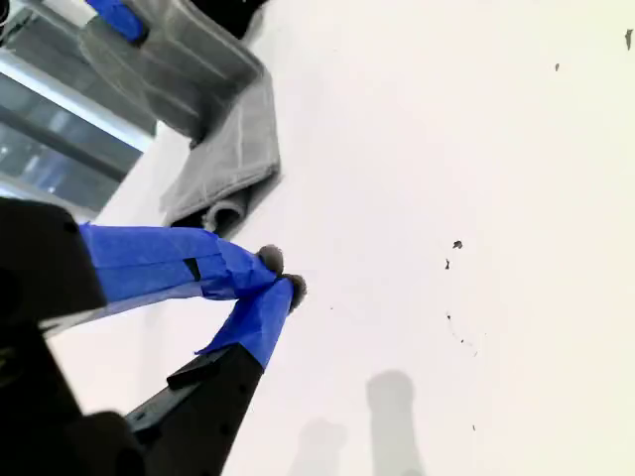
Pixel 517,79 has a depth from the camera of 191 mm.
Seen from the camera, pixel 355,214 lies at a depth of 231 mm.
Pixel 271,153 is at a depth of 339 mm.
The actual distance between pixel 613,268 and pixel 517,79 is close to 97 mm.
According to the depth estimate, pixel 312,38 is 390 mm from the camera.
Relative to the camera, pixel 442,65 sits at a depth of 235 mm.
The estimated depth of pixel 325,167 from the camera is 275 mm.
